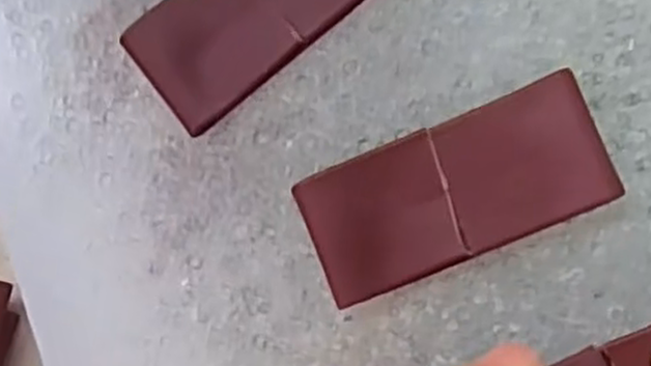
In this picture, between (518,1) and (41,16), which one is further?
(41,16)

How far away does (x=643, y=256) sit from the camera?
154 millimetres

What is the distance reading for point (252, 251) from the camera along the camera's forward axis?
0.169m

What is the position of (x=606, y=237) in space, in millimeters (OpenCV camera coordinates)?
(56, 11, 155)

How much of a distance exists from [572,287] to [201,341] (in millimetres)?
78

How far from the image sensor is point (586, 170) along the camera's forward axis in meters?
0.152

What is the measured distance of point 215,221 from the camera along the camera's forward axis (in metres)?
0.172

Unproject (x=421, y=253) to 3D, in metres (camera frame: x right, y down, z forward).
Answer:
(0.019, 0.014, 0.158)

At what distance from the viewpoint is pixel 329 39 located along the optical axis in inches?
6.68

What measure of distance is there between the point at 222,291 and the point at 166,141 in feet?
0.116

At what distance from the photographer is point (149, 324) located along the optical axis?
173 millimetres

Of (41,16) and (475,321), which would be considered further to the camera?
(41,16)

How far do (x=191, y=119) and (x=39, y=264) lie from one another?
0.160 ft

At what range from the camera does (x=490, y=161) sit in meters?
0.157

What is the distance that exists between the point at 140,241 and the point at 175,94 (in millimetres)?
33

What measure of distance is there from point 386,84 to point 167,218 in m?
0.056

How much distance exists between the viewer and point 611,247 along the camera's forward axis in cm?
15.5

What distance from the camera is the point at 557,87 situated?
0.155m

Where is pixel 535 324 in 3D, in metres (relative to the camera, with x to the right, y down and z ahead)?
(0.042, 0.028, 0.157)

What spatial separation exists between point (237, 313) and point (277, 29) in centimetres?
6.1
